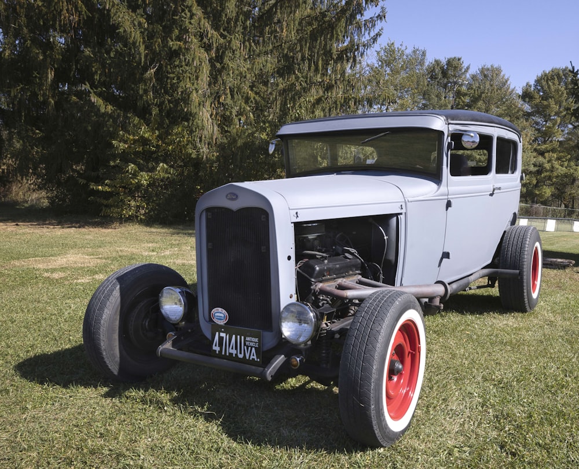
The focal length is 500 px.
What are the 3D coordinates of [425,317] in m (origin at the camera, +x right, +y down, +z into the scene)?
(1.48, 0.90, 5.45)

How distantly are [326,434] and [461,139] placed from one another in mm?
3161

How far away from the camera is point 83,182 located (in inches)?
651

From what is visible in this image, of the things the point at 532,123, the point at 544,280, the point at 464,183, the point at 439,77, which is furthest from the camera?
the point at 439,77

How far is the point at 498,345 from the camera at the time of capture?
4539 millimetres

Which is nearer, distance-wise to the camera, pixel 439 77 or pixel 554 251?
pixel 554 251

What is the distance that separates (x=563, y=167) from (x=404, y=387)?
40240 mm

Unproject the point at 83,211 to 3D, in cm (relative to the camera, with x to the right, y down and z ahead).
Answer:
(-743, -85, 1808)

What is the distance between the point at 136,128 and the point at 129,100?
63.0 inches

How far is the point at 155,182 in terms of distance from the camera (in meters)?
16.6

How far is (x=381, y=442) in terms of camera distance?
2.77 meters

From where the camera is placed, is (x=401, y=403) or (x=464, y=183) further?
(x=464, y=183)

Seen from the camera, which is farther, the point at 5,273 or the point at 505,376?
the point at 5,273

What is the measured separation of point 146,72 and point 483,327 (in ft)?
41.5

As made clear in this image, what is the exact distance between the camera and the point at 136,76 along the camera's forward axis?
14719mm

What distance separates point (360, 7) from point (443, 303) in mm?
12564

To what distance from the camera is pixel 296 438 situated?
2934 millimetres

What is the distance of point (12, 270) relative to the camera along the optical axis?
26.2 feet

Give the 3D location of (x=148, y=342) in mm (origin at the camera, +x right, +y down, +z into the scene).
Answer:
(-1057, 810, 3752)

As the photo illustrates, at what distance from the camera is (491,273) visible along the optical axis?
5348mm

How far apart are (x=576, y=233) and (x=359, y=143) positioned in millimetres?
19638

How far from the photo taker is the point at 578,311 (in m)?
5.77

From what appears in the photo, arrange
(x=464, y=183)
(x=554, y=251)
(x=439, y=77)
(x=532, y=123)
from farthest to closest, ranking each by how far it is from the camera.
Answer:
1. (x=439, y=77)
2. (x=532, y=123)
3. (x=554, y=251)
4. (x=464, y=183)
